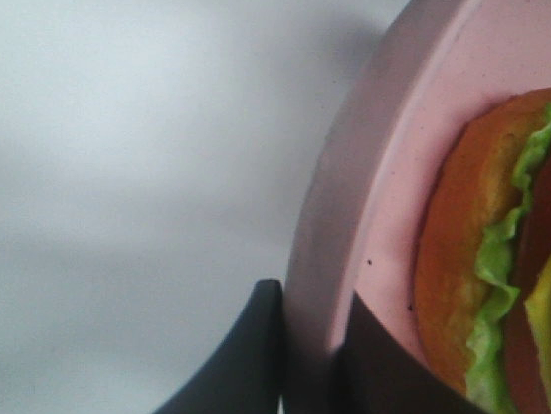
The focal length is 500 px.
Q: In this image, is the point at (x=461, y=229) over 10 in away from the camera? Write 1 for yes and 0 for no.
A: 0
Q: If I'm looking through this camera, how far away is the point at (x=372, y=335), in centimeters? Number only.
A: 9
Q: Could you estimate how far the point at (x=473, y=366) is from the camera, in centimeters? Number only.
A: 13
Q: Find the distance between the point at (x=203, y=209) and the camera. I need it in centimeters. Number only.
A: 23
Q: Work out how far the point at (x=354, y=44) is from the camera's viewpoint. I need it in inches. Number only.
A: 10
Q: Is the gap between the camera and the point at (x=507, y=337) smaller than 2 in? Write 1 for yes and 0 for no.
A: 0
